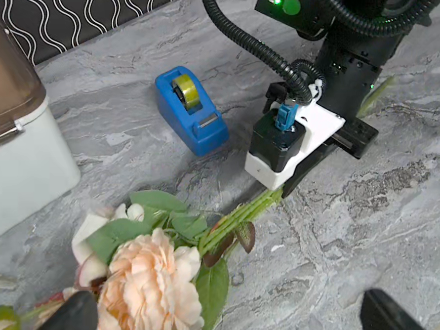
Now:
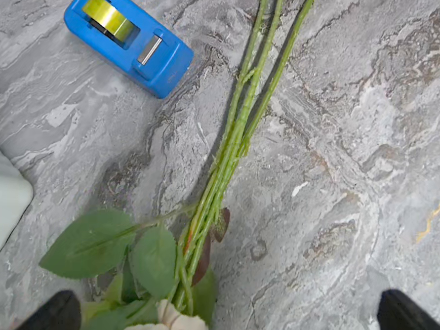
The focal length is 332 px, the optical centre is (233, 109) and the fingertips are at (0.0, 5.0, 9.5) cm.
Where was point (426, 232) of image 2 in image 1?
[354, 303]
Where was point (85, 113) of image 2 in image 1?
[137, 144]
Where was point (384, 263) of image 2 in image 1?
[322, 315]
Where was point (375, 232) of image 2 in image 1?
[321, 292]
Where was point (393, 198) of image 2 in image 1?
[338, 274]
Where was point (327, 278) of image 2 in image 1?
[281, 313]
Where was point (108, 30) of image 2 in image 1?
[184, 98]
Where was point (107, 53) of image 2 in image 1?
[176, 111]
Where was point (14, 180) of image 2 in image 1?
[75, 166]
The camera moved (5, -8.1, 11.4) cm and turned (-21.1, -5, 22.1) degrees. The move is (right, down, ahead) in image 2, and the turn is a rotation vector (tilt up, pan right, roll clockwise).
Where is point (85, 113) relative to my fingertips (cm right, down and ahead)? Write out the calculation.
In image 1: (137, 144)
Lens distortion: small
Without the rotation = (137, 144) rotated by (21.1, 5, -22.1) degrees = (163, 52)
Disparity in x = 163 - 85 = 78 px
Pixels from centre = 163 - 233 = -70 px
Depth = (focal length * move right - pixels from centre * move ahead) / disparity = (332 * 5 - (-70) * 11.4) / 78 = (1660 - (-798)) / 78 = 2458 / 78 = 31.5 cm
Right of the camera = (x - centre x) * depth / focal length = (85 - 233) * 31.5 / 332 = -14.0 cm
Down from the camera = (y - centre y) * depth / focal length = (113 - 109) * 31.5 / 332 = 0.4 cm
Offset = (right, down, depth) - fingertips = (-14.0, 0.4, 31.5) - (0.0, 5.0, 9.5) = (-14.0, -4.6, 22.0) cm
Between the fingers? no
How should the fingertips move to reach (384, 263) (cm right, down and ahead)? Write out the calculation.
In image 1: (322, 315)
Lens distortion: small
Without the rotation = (322, 315) rotated by (21.1, 5, -22.1) degrees = (384, 131)
Disparity in y = 131 - 263 = -132 px
Pixels from centre = 131 - 109 = 22 px
Depth = (focal length * move down - pixels from centre * move ahead) / disparity = (332 * (-8.1) - 22 * 11.4) / (-132) = (-2689.2 - 250.8) / (-132) = -2940 / (-132) = 22.3 cm
Right of the camera: about 10.2 cm
Down from the camera: about 9.7 cm
Offset = (right, down, depth) - fingertips = (10.2, 9.7, 22.3) - (0.0, 5.0, 9.5) = (10.2, 4.7, 12.8) cm
Between the fingers? no
